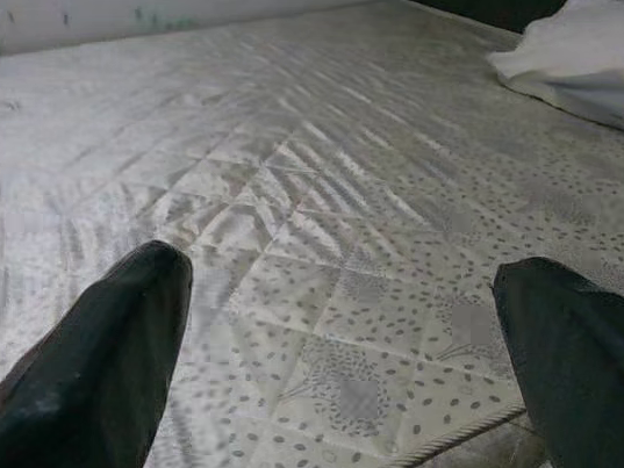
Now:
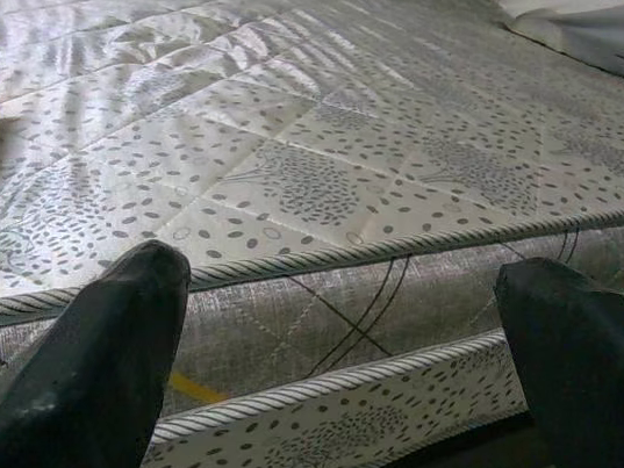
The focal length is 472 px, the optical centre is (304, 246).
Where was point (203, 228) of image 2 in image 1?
[278, 460]
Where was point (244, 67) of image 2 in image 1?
[274, 233]
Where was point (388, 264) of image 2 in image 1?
[420, 467]
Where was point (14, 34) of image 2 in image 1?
[85, 238]
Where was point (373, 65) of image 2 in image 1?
[383, 196]
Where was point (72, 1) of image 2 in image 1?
[117, 173]
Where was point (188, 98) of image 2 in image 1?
[237, 293]
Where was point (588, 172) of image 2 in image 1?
hidden
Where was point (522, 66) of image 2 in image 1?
[520, 150]
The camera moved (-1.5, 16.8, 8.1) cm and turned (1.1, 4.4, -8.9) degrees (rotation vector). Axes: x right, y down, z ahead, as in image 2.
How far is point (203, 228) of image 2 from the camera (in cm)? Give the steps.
Same point in image 1: (278, 460)
Lens distortion: small
Corrected for the turn = (278, 460) rotated by (-1.1, -4.4, 8.9) degrees = (207, 464)
Parallax in y = 464 - 228 = 236 px
Pixels from centre = 464 - 246 = 218 px
Depth = (focal length × move down - pixels from centre × move ahead) / parallax = (472 × 16.8 - 218 × 8.1) / 236 = (7929.6 - 1765.8) / 236 = 6163.8 / 236 = 26.1 cm
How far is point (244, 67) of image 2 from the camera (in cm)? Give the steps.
Same point in image 1: (274, 233)
Lens distortion: small
Corrected for the turn = (274, 233) rotated by (-1.1, -4.4, 8.9) degrees = (239, 235)
Parallax in y = 235 - 67 = 168 px
Pixels from centre = 235 - 246 = -11 px
Depth = (focal length × move down - pixels from centre × move ahead) / parallax = (472 × 16.8 - (-11) × 8.1) / 168 = (7929.6 - (-89.1)) / 168 = 8018.7 / 168 = 47.7 cm
